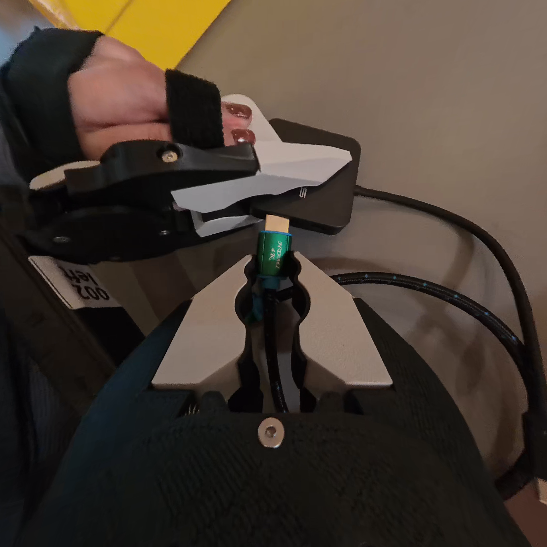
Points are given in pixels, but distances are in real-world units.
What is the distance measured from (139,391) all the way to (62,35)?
153mm

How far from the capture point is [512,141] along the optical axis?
13.4 centimetres

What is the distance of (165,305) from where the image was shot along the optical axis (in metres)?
0.178

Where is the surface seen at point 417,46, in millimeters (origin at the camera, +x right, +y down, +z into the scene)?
(98, -155, 156)

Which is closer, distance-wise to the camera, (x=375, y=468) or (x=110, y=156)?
(x=375, y=468)

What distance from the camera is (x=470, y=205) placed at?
135 millimetres

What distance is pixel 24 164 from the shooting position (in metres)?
0.093

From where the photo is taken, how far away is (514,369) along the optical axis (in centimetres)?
12.0

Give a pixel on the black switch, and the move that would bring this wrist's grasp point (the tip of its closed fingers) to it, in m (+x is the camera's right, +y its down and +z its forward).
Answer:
[331, 183], offset (0.034, -0.039, -0.020)

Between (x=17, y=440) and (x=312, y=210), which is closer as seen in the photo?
(x=312, y=210)

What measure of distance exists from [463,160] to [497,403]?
13.8 cm

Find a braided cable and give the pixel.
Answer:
(461, 298)

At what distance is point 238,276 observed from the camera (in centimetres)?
10.9

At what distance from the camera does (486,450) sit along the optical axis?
0.118 m

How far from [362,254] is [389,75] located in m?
0.127

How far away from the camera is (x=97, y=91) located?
9.0 centimetres

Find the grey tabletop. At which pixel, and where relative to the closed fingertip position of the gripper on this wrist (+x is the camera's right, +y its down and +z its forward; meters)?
(414, 89), offset (0.095, -0.110, 0.000)

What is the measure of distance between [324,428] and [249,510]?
0.020m

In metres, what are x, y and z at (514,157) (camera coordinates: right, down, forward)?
(0.140, -0.067, 0.133)

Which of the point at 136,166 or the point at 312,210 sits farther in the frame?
the point at 312,210
